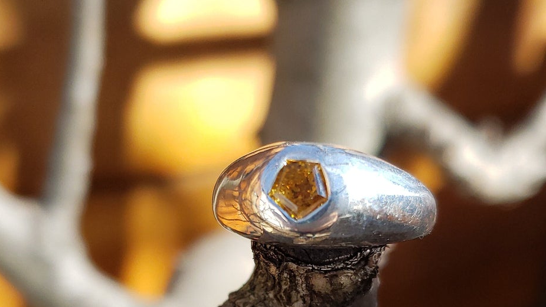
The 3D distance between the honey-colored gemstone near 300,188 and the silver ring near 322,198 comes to 3 mm.
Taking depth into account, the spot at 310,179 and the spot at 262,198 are 5 mm apart.
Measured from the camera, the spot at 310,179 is 120 mm away.
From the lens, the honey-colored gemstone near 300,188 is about 120 mm away.
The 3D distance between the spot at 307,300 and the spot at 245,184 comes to 20 mm.
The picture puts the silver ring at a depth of 118 mm.
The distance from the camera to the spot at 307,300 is 135 mm.
